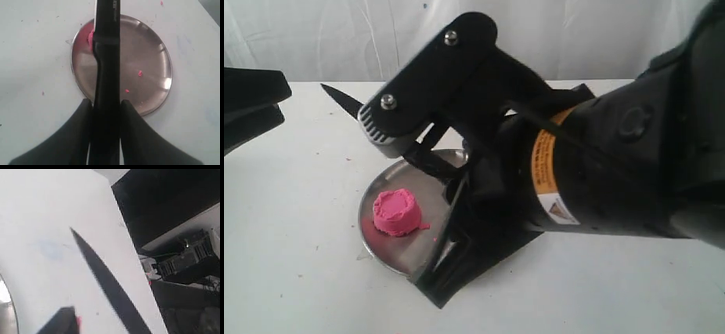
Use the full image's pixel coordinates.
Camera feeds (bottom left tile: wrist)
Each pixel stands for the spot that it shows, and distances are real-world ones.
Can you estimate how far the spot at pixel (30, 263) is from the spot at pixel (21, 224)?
7.1 centimetres
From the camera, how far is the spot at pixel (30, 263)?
58.3 centimetres
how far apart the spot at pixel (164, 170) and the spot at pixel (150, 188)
15.2 centimetres
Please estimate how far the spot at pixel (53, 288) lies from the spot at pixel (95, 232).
22.9 centimetres
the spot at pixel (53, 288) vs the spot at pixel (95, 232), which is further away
the spot at pixel (95, 232)
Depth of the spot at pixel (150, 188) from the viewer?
254.6 centimetres
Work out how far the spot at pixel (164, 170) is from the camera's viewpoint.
249.0 centimetres
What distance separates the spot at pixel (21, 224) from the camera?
61.3 centimetres
